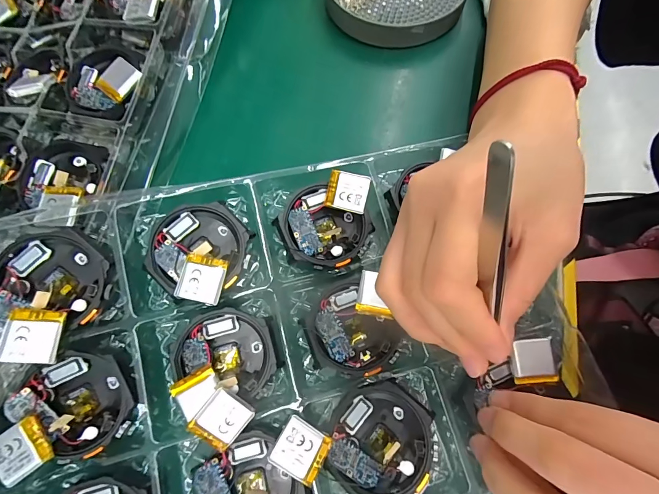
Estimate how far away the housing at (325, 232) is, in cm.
19.6
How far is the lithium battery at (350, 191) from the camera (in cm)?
19.4
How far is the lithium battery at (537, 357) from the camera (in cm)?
17.2
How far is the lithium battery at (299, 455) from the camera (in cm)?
15.4
